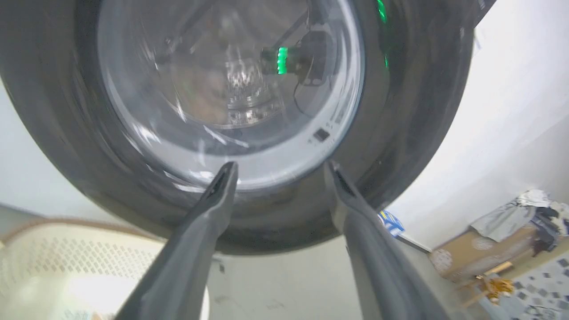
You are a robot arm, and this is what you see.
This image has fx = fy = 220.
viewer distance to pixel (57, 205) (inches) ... 14.6
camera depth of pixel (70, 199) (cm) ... 37.0
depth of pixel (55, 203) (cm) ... 36.8
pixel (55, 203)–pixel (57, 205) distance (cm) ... 0.4
